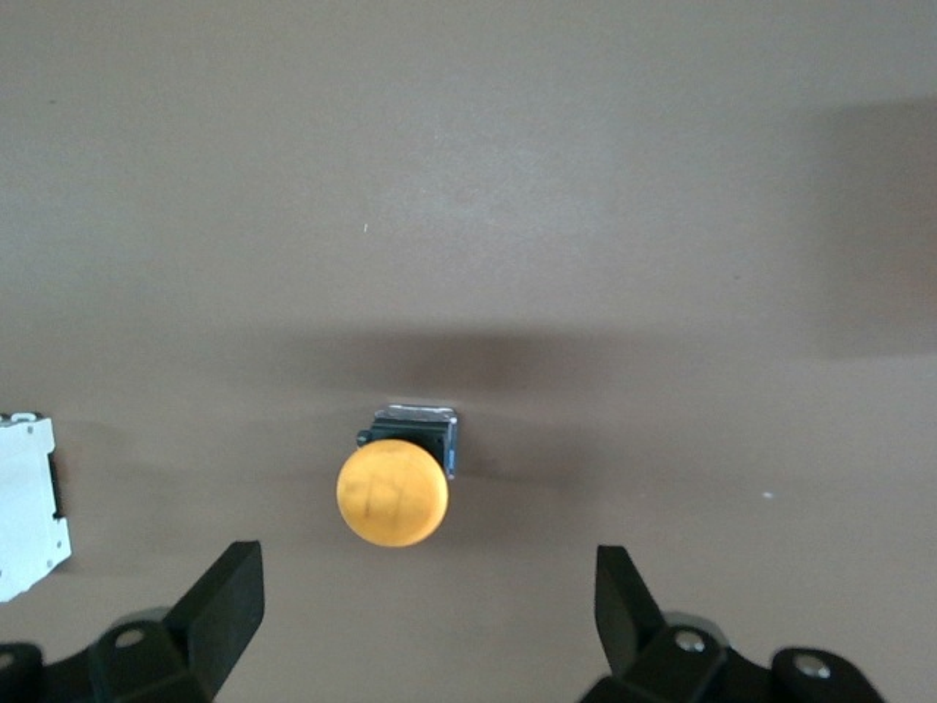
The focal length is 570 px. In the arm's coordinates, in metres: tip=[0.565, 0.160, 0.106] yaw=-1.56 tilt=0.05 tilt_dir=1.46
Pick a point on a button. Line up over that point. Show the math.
Button: pixel (393, 494)
Where the gripper would land: (445, 511)
Gap right in the picture ~ -0.019 m
Gap up in the picture ~ 0.006 m
Picture right, in the arm's axes = (cos(yaw), sin(yaw)) = (cos(-1.56), sin(-1.56)) = (0.011, -1.000)
Picture up, in the arm's axes = (-sin(yaw), cos(yaw)) = (1.000, 0.011)
Move = gap right * picture right + gap up * picture up = -0.019 * (0.011, -1.000) + 0.006 * (1.000, 0.011) = (0.006, 0.019) m
New position = tip + move = (0.565, 0.160) + (0.006, 0.019) = (0.571, 0.179) m
Length of the move = sqrt(0.006**2 + 0.019**2) = 0.01992 m
Lined up before the move (within 0.02 m)? 0.01992 < 0.02, so yes
